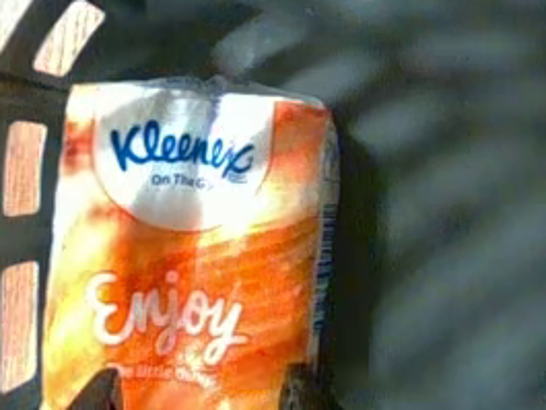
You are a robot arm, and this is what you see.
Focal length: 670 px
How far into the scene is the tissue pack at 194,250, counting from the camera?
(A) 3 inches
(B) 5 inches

(B) 5 inches

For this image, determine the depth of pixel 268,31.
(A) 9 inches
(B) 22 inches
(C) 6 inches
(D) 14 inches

(C) 6 inches

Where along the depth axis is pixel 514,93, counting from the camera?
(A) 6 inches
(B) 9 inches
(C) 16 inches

(A) 6 inches

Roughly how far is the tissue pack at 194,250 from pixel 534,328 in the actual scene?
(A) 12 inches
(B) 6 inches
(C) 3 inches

(C) 3 inches

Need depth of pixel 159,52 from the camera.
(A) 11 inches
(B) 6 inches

(B) 6 inches

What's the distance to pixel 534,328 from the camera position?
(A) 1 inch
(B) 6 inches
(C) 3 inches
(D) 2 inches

(B) 6 inches

